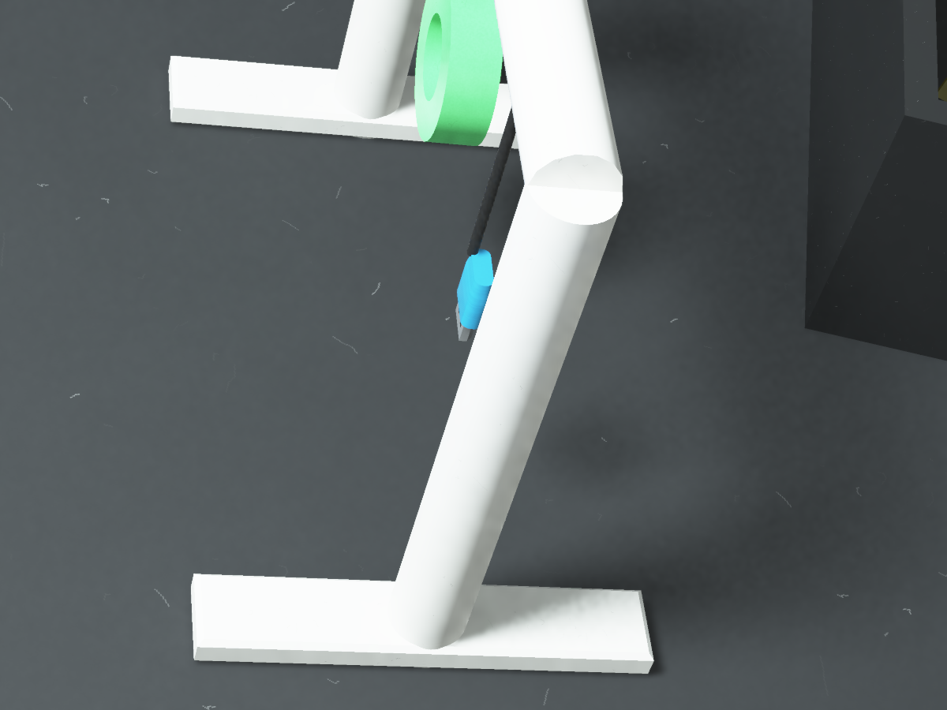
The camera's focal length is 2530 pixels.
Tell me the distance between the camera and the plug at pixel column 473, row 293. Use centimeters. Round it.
83cm
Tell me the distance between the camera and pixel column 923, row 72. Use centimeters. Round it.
95cm
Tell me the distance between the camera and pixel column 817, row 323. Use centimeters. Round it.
102cm
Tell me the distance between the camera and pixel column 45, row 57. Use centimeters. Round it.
103cm
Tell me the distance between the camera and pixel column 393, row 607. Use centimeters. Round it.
86cm
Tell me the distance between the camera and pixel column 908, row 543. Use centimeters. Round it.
96cm
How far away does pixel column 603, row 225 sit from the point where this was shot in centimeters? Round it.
71cm
